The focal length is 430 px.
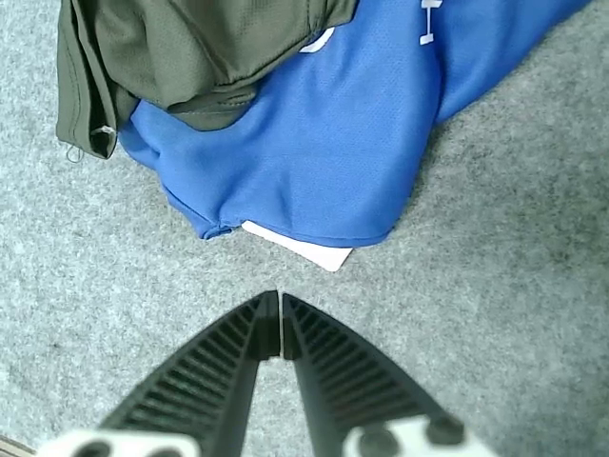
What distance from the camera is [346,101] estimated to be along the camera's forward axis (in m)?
0.20

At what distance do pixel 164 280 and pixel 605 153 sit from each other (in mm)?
258

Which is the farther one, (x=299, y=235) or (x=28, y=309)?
(x=28, y=309)

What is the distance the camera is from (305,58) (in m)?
0.20

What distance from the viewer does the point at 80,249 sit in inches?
11.91

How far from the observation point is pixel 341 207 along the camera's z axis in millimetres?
212

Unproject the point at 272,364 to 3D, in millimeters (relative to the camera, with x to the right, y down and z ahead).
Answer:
(-18, 80, 255)

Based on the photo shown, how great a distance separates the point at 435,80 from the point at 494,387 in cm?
15.3

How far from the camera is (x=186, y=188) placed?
0.721 feet

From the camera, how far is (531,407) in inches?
8.34

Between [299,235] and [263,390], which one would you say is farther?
[263,390]

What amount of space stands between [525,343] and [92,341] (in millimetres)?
267

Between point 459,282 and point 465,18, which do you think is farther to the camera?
point 459,282

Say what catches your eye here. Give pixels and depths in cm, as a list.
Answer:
- blue shirt [324,144]: 21.2 cm
- olive shirt [190,48]: 16.9 cm

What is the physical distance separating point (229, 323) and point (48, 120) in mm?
285

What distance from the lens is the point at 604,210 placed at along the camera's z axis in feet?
0.68

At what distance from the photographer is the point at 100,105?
0.736 feet

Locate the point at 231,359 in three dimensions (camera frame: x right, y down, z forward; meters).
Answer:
(-0.017, 0.030, 0.100)
